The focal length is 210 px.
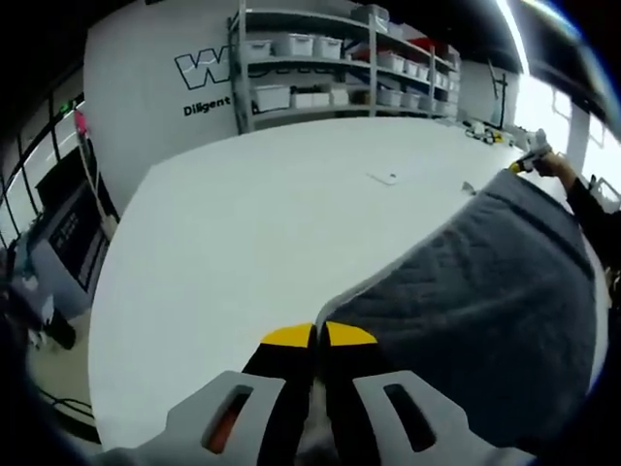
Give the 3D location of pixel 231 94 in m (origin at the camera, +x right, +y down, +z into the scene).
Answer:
(-0.915, -1.524, 1.781)

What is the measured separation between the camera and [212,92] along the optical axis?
1.651m

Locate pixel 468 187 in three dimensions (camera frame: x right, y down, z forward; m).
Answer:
(0.280, -0.080, 0.290)

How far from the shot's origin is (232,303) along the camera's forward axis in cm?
14.8

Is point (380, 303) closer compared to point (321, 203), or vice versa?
point (380, 303)

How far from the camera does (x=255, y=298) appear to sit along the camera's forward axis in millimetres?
152

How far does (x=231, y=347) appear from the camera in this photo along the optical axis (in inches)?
4.69

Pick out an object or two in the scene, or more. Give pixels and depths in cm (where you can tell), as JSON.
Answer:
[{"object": "table", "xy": [252, 233], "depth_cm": 21.6}, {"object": "grey towel", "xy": [485, 291]}]

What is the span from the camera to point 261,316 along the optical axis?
139mm

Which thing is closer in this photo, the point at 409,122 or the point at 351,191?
the point at 351,191

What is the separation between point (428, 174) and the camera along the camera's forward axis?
1.089 feet

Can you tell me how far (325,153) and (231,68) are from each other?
220.3 centimetres

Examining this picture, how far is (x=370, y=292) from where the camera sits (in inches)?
5.47

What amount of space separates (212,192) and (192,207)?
0.045 metres

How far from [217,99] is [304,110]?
980 millimetres

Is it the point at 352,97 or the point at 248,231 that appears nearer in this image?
the point at 248,231

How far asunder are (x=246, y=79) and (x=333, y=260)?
5.947 feet

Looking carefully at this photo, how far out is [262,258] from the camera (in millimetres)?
186
